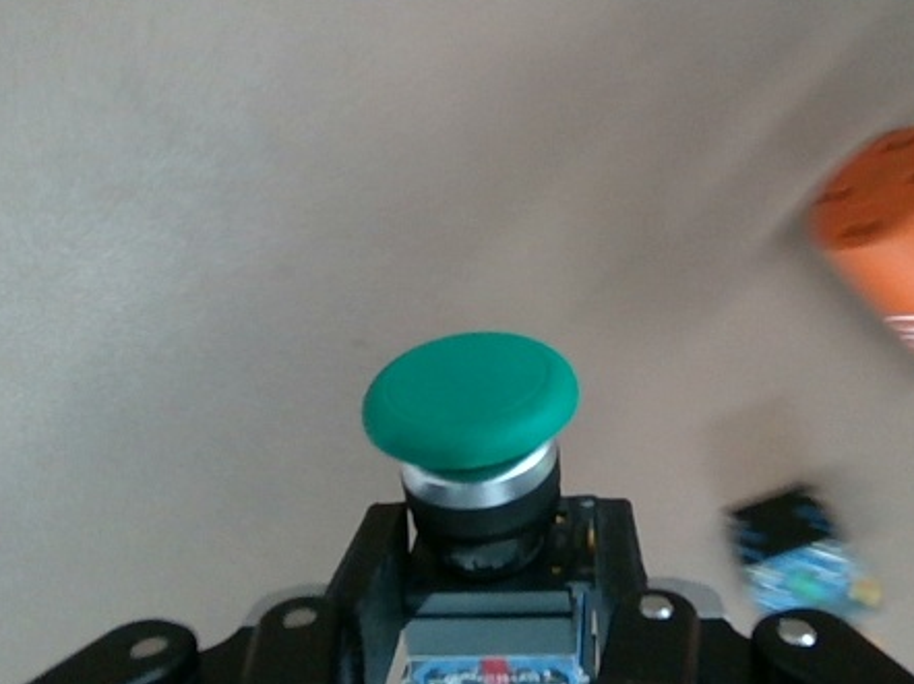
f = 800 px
- the green button grip opening (centimeters): 3.6
